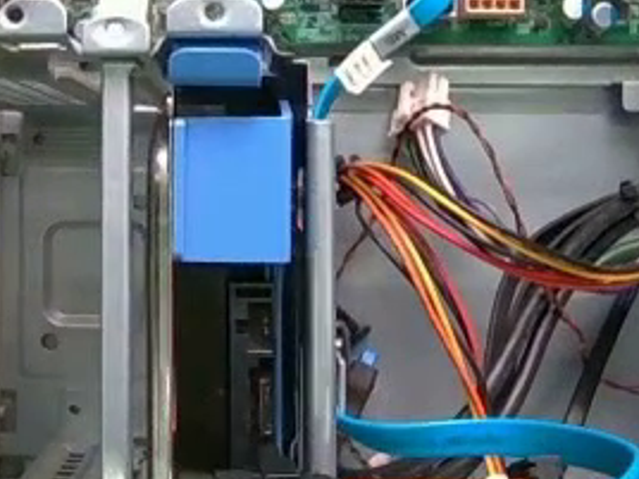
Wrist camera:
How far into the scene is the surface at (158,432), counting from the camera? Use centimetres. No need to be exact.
18 centimetres.
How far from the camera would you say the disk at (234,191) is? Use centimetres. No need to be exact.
17 centimetres.
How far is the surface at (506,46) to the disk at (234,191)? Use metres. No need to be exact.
0.18 metres.
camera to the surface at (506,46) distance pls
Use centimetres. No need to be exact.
32 centimetres.
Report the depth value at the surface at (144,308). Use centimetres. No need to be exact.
18 centimetres.
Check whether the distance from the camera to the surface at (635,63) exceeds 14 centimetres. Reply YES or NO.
YES.
